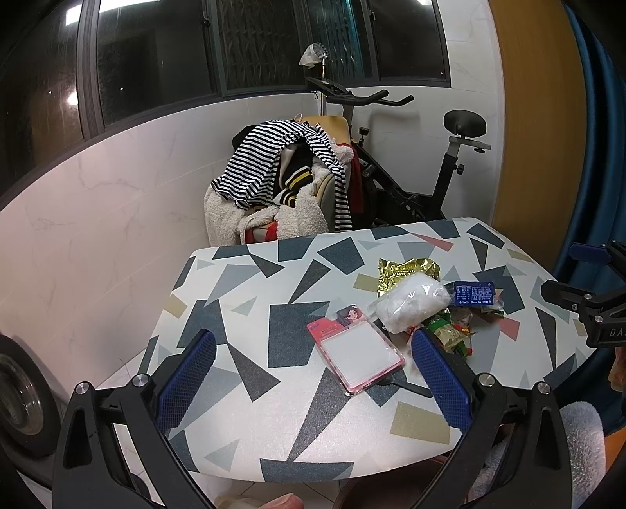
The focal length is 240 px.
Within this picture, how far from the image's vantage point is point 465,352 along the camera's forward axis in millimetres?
296

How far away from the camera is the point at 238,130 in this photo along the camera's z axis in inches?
42.17

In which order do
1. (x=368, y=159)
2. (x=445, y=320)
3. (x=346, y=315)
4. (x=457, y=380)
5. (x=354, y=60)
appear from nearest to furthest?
(x=457, y=380), (x=445, y=320), (x=346, y=315), (x=368, y=159), (x=354, y=60)

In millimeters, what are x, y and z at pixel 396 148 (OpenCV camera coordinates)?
(513, -670, 1276)

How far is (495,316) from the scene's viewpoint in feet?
1.155

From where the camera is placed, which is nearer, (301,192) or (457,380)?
(457,380)

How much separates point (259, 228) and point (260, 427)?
29.15 inches

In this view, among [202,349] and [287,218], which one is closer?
[202,349]

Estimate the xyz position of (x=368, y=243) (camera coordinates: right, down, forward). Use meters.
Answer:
(0.150, -0.044, 0.622)

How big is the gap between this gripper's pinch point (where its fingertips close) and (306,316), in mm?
319

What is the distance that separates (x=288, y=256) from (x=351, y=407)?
1.361 feet

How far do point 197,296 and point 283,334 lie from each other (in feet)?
0.808

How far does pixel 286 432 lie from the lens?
26.2 centimetres

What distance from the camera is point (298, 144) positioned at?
846 mm

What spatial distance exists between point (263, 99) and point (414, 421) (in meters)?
1.472

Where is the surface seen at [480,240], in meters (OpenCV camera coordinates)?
(0.480, -0.057, 0.562)

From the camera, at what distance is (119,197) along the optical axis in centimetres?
73.8

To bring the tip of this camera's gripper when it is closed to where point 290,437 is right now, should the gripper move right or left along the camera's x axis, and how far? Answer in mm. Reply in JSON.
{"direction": "left", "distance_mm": 27}

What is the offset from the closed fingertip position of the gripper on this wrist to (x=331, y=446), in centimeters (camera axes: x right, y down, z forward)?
(2.6, 20.3, 11.0)

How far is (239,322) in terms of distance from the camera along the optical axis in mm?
443

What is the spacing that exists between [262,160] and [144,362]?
0.797 m

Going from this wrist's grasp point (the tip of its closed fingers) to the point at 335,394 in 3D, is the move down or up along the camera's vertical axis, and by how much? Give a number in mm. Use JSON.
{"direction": "down", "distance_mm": 156}

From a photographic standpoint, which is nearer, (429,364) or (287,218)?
(429,364)

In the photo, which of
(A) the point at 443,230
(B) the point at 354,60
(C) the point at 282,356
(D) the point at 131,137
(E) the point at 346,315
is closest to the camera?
(C) the point at 282,356

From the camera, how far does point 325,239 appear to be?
667 millimetres

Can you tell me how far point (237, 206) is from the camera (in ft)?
3.126

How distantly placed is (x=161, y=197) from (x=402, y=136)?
1.315 meters
